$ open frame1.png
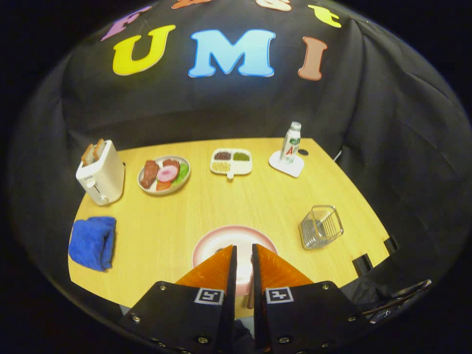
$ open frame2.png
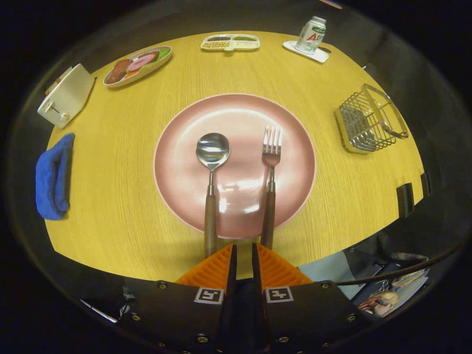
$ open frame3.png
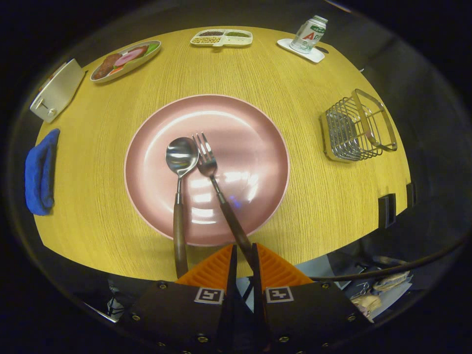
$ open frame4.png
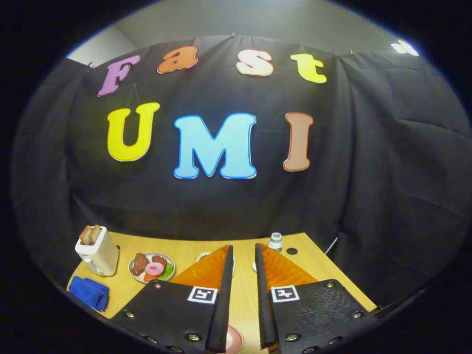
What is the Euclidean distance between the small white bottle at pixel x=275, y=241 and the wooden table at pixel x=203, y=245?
Just about 37.7 centimetres.
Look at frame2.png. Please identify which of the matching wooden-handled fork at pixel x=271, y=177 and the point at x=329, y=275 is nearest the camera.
The nearer one is the matching wooden-handled fork at pixel x=271, y=177.
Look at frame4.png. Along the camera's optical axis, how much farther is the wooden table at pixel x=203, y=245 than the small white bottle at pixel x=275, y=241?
Just about 19.1 centimetres.
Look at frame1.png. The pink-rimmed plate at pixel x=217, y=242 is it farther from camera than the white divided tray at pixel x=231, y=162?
no
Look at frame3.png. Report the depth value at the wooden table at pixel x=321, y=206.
21.7 centimetres.
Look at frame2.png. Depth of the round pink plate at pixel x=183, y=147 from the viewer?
Somewhere near 20.8 centimetres.
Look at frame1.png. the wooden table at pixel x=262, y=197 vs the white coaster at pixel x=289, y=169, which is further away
The white coaster, I'd say.
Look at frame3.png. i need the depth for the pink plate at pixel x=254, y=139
Estimated at 21.3 centimetres.
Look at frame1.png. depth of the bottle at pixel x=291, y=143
57.4 centimetres, roughly.
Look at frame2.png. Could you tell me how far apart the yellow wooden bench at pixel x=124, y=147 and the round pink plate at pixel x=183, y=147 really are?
~11.6 centimetres
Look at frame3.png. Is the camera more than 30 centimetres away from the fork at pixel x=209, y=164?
no
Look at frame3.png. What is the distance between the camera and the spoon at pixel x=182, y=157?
Roughly 18.6 centimetres from the viewpoint.
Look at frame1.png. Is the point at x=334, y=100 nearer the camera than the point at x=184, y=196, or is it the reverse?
I'd say the point at x=184, y=196.
